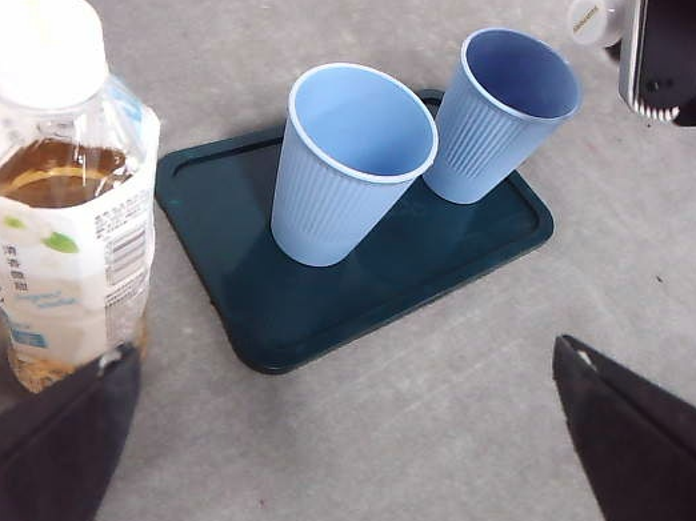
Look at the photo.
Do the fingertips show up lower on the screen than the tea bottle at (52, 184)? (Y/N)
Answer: Y
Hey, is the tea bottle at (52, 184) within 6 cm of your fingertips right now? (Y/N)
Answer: N
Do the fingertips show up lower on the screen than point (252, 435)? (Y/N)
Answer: N
